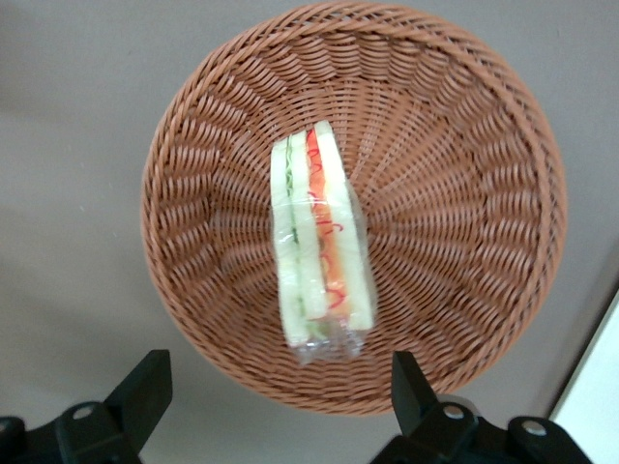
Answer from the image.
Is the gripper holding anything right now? No, the black gripper's jaws are open and not holding anything.
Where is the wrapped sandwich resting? The wrapped sandwich is lying inside the round wicker basket.
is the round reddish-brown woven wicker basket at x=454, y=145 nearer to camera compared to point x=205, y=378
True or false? True.
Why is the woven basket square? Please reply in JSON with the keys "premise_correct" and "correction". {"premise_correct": false, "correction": "The woven basket is round, not square."}
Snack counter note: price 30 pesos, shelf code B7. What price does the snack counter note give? 30 pesos
